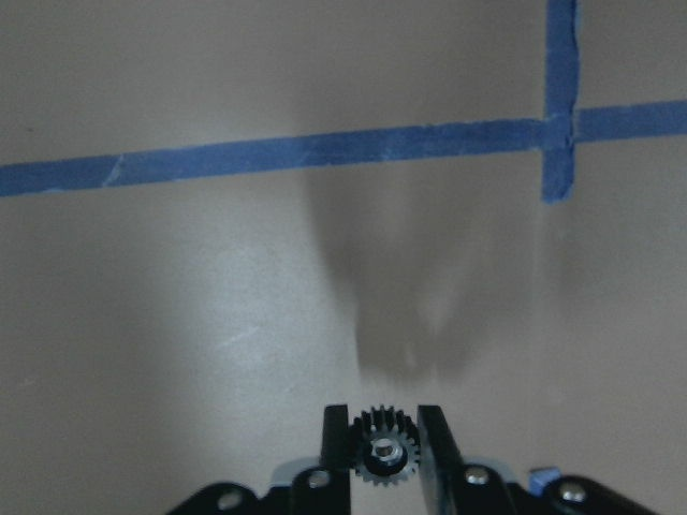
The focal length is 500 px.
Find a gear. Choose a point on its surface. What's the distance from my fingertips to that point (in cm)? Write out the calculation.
Where the fingertips would meet: pixel (382, 437), depth ≈ 16.0 cm
Gear: pixel (384, 437), depth ≈ 15.2 cm
Forward = object depth - fingertip depth = 15.2 - 16.0 = -0.8 cm
Right of the fingertips ≈ 0.0 cm
Down from the fingertips ≈ -0.3 cm
Distance = √(forward² + right² + down²) = √((-0.8)² + 0.0² + (-0.3)²) = 0.9 cm
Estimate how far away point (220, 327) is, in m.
0.18
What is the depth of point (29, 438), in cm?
19.3
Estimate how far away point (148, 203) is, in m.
0.16
